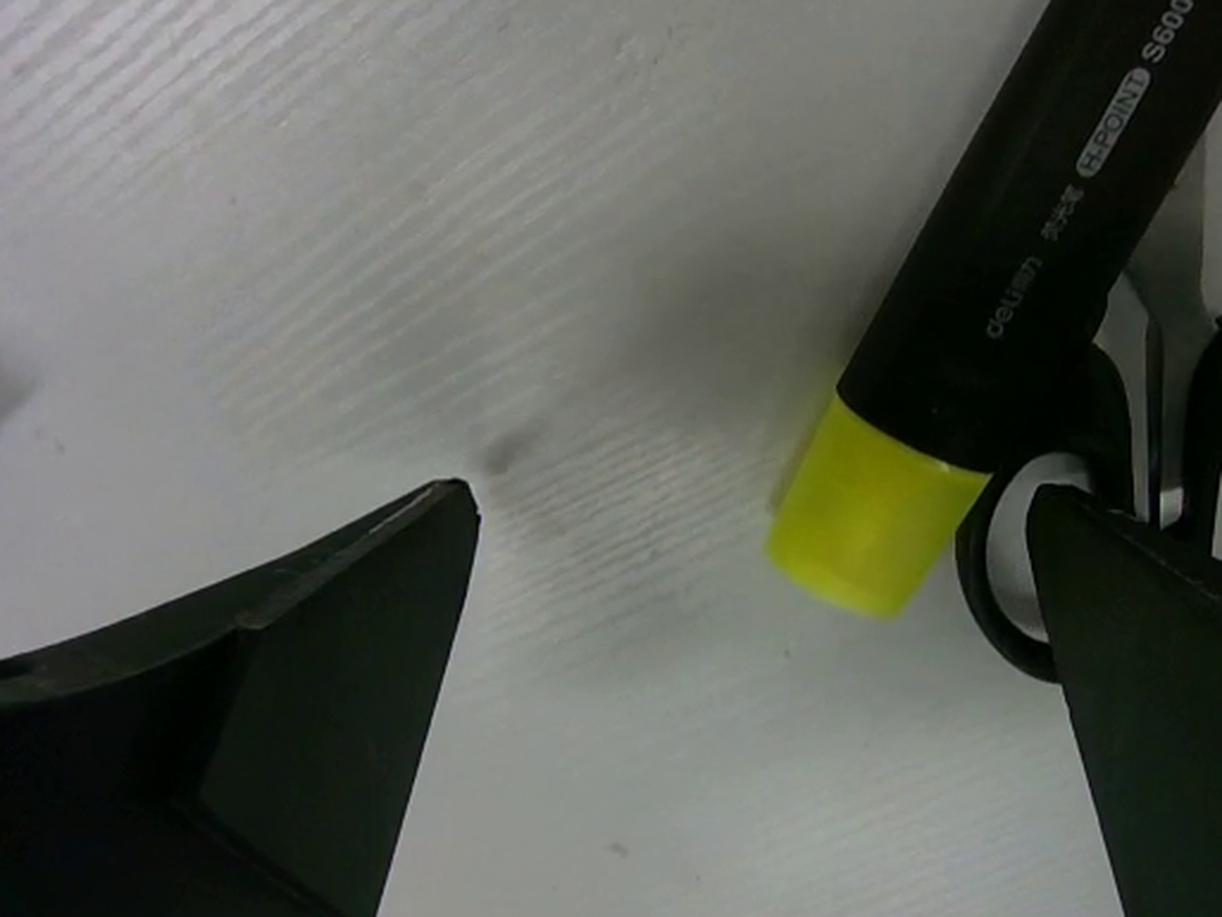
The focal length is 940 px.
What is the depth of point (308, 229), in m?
0.14
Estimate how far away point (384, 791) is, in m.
0.12
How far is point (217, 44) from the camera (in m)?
0.13
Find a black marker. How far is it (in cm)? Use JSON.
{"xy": [1149, 27], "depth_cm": 11.1}
